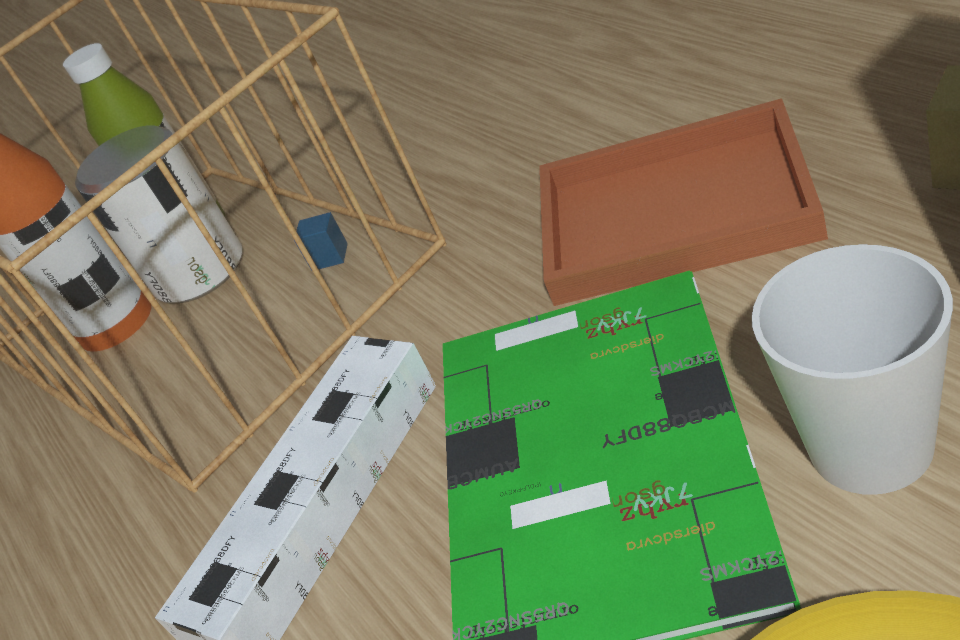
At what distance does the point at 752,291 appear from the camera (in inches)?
23.17

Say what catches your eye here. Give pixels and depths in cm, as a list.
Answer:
- book [605,478]: 51.7 cm
- cup [857,333]: 48.3 cm

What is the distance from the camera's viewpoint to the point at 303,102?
0.61 meters

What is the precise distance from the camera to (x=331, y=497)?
1.797 feet

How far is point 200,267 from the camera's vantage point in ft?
2.48

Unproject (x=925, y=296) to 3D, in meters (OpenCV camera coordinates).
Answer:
(0.185, -0.010, 0.443)

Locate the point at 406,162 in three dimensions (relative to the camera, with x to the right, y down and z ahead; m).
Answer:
(-0.046, -0.099, 0.674)

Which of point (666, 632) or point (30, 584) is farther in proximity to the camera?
point (30, 584)

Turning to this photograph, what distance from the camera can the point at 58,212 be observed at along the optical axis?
707 mm

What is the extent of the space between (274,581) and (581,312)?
224 mm

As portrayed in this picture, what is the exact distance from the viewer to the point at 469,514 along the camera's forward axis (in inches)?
20.83

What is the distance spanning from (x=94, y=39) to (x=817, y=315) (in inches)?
40.96

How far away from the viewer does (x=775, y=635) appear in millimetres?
403

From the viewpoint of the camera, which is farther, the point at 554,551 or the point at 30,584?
the point at 30,584

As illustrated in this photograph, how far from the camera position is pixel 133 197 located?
71.1 centimetres

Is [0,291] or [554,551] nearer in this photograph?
[554,551]

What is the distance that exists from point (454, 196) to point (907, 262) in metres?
0.37

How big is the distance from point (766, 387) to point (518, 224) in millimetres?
229
